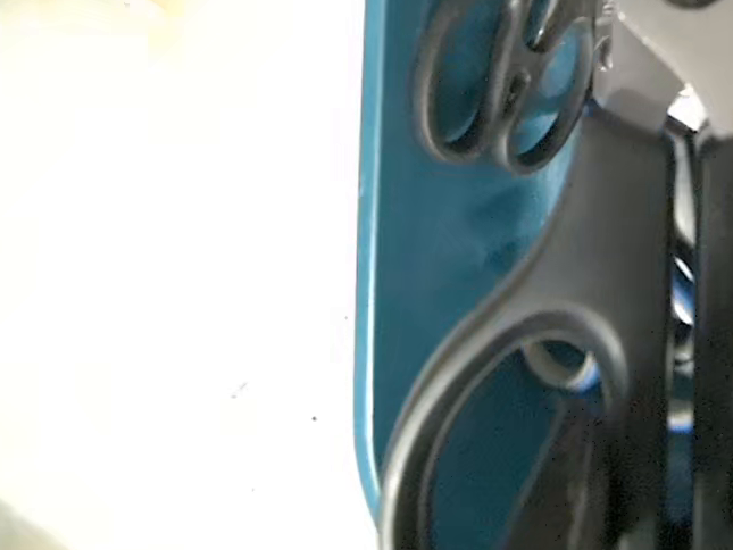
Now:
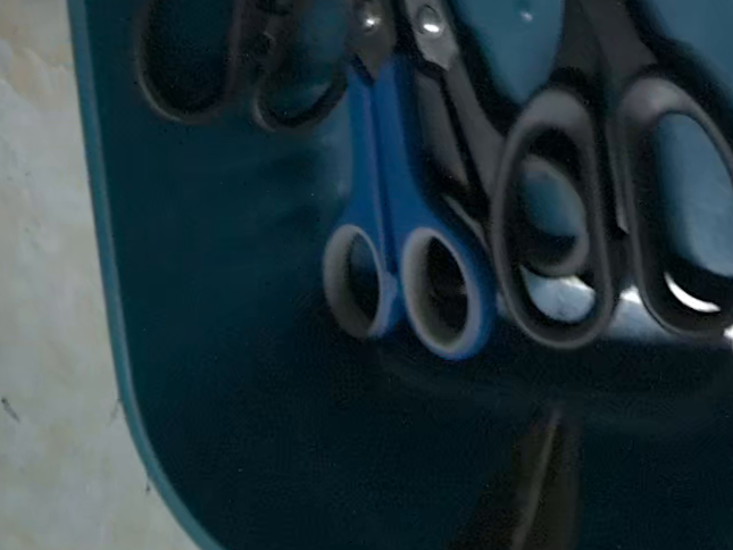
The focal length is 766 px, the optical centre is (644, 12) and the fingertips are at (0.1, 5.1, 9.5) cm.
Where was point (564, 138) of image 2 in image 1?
out of view
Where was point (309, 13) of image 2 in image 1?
[556, 50]
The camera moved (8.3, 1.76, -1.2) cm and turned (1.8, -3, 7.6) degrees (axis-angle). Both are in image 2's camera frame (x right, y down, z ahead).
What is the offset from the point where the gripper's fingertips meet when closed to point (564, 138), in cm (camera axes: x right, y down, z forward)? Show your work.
Match in image 1: out of view, so can't triangulate
Estimated depth ≈ 20.8 cm
Right of the camera ≈ -2.2 cm
Down from the camera ≈ 3.2 cm
Offset = (right, down, depth) - fingertips = (-2.2, 3.2, 20.8) - (0.1, 5.1, 9.5) = (-2.3, -1.9, 11.3) cm
Between the fingers? no
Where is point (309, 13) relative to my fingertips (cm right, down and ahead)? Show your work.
Match in image 1: (556, 50)
Lens distortion: small
Without the rotation = (556, 50) rotated by (-1.8, 3, -7.6) degrees = (604, 83)
Disparity in x = 604 - 309 = 295 px
Pixels from centre = 604 - 644 = -40 px
Depth = (focal length * move right - pixels from centre * move ahead) / disparity = (766 * 8.3 - (-40) * (-1.2)) / 295 = (6357.8 - 48) / 295 = 6309.8 / 295 = 21.4 cm
Right of the camera = (x - centre x) * depth / focal length = (309 - 644) * 21.4 / 766 = -9.4 cm
Down from the camera = (y - centre y) * depth / focal length = (13 - 12) * 21.4 / 766 = 0.0 cm
Offset = (right, down, depth) - fingertips = (-9.4, 0.0, 21.4) - (0.1, 5.1, 9.5) = (-9.5, -5.1, 11.9) cm
Between the fingers? no
